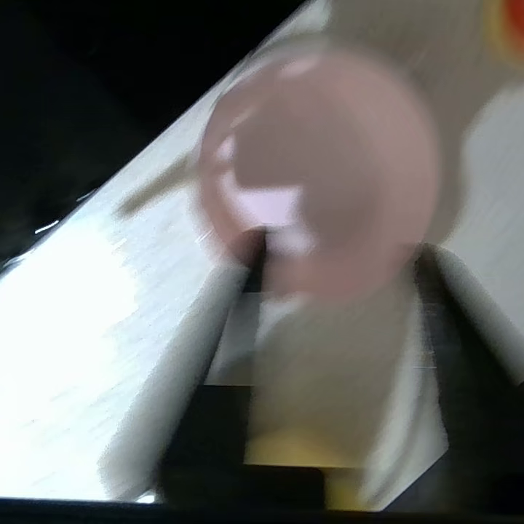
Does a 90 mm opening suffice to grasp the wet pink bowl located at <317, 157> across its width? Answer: no
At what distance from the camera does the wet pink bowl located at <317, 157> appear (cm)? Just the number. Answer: 27
